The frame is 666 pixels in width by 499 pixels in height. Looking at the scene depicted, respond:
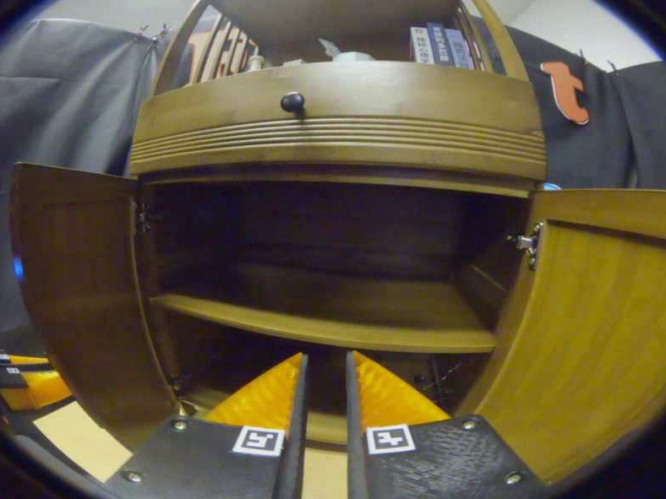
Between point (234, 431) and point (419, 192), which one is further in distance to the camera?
point (419, 192)

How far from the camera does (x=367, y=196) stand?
63.0 centimetres

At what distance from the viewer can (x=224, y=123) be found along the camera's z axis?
0.285m

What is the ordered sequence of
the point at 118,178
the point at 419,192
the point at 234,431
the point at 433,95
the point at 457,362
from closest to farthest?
the point at 234,431
the point at 433,95
the point at 118,178
the point at 457,362
the point at 419,192

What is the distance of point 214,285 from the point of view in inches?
19.36

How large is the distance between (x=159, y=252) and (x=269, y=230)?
0.321m

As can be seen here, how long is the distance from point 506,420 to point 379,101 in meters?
0.427

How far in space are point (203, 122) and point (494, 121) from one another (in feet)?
1.149

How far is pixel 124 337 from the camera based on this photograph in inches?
13.19

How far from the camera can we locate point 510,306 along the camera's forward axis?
10.67 inches

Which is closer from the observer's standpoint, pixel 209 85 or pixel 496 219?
pixel 209 85

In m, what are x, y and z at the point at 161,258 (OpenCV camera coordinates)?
(-0.314, 0.021, 0.426)

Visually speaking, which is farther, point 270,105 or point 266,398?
point 270,105

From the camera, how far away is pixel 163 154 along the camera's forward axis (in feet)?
1.026

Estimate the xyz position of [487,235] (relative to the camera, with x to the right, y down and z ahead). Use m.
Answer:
(0.255, -0.024, 0.398)

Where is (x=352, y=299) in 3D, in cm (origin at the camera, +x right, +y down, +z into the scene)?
(3.5, 9.9, 46.5)

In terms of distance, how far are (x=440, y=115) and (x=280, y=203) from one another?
515mm

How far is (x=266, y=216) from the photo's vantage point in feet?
2.281

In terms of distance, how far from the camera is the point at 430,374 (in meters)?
0.617

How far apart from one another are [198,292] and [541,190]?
1.766 ft

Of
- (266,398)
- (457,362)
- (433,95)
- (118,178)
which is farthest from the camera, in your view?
(457,362)

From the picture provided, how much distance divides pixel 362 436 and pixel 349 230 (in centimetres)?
59.8

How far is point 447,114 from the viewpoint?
0.229 meters
